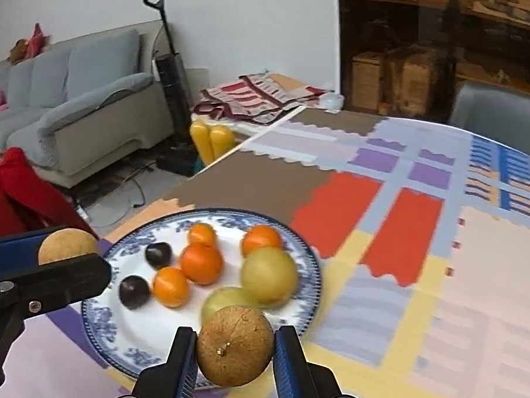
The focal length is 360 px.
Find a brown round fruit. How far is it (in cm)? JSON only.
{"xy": [237, 337], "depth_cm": 11.1}
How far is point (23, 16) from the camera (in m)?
2.614
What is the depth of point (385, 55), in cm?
117.7
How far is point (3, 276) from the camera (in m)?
0.116
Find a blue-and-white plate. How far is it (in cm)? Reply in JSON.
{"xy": [133, 340], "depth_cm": 27.9}
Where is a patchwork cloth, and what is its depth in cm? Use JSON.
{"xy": [498, 292], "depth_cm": 28.1}
